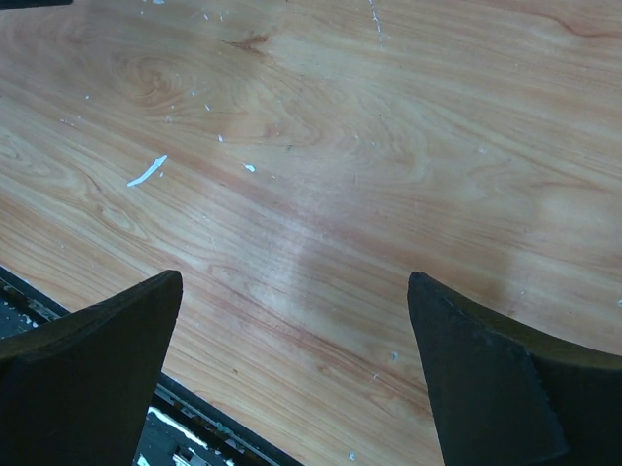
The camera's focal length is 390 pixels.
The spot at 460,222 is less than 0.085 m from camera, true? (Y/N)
N
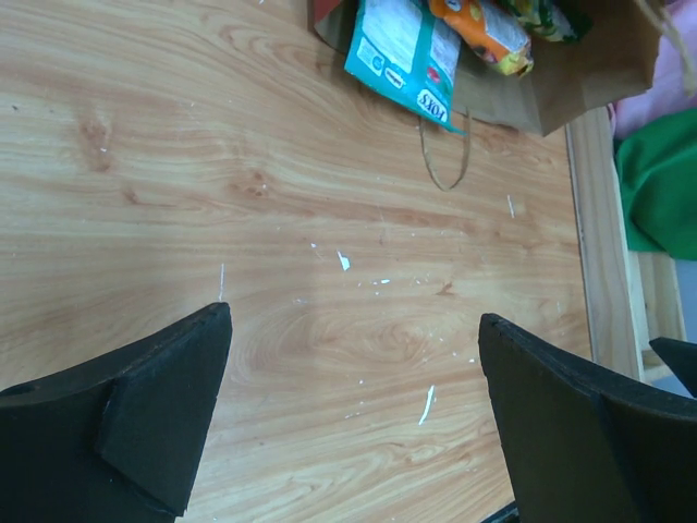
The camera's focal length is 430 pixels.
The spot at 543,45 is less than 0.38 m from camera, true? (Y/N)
N
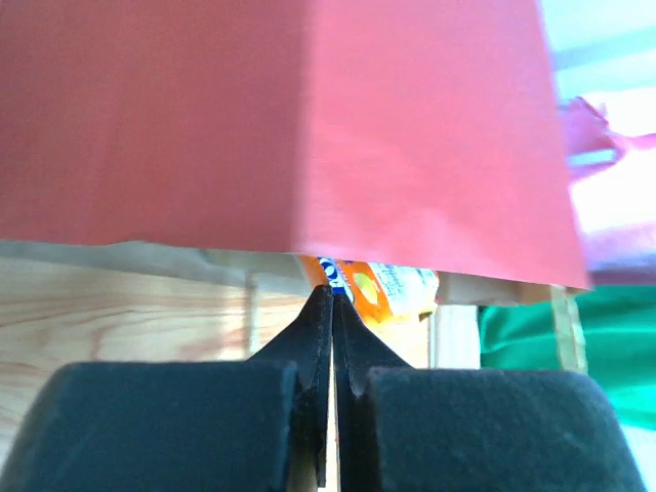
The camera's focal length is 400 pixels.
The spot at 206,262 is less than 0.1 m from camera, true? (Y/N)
N
